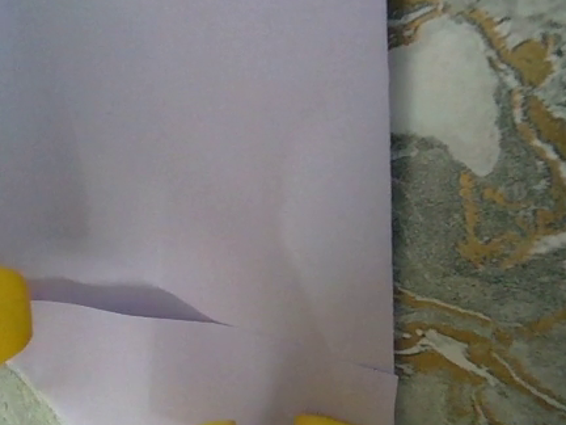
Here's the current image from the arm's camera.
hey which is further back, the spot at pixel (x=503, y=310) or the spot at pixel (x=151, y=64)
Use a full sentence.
When the spot at pixel (x=503, y=310) and the spot at pixel (x=151, y=64) are compared by camera distance, the farther is the spot at pixel (x=151, y=64).

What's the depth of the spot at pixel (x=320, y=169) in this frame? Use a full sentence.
The spot at pixel (x=320, y=169) is at a depth of 82 mm.

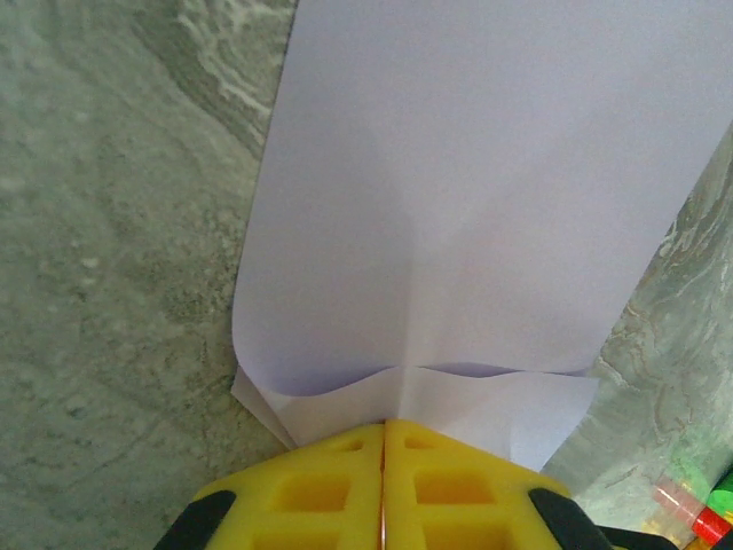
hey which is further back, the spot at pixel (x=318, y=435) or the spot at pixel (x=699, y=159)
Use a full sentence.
When the spot at pixel (x=318, y=435) and the spot at pixel (x=699, y=159) are compared by camera distance, the farther is the spot at pixel (x=699, y=159).

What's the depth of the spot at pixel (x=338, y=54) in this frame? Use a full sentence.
The spot at pixel (x=338, y=54) is at a depth of 56 mm.

